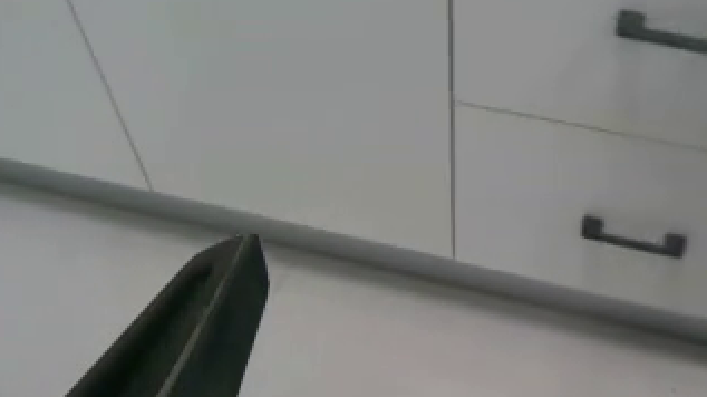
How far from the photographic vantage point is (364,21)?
65.5 cm

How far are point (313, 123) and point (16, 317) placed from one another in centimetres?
47.9

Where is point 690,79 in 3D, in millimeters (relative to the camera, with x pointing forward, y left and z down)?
(558, -267, -97)

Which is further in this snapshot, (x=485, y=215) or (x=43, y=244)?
(x=43, y=244)

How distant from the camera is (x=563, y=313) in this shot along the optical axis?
87.9 centimetres

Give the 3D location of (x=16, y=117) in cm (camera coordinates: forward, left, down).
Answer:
(97.4, 39.5, -9.2)

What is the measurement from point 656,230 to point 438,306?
31.8 cm

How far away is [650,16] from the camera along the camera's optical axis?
54.0 cm

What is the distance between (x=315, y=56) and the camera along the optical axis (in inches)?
27.81

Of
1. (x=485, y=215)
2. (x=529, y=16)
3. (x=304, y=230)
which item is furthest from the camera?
(x=304, y=230)

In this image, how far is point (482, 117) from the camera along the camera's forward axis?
0.671m

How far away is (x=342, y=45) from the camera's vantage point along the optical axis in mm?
685

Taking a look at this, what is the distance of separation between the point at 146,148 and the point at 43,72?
127 millimetres

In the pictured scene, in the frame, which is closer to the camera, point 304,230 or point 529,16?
point 529,16

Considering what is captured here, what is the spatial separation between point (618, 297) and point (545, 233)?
4.63 inches

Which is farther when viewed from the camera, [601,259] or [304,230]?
[304,230]

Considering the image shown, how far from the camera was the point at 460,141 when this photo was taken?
2.298 ft

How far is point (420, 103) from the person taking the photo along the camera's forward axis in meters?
0.692

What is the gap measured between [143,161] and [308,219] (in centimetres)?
21.1

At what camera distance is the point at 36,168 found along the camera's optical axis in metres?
1.084

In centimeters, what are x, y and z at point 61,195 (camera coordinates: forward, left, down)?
(112.2, 40.4, 0.0)

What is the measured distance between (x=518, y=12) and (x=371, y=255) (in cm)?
42.8

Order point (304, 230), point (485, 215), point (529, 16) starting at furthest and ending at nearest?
point (304, 230), point (485, 215), point (529, 16)
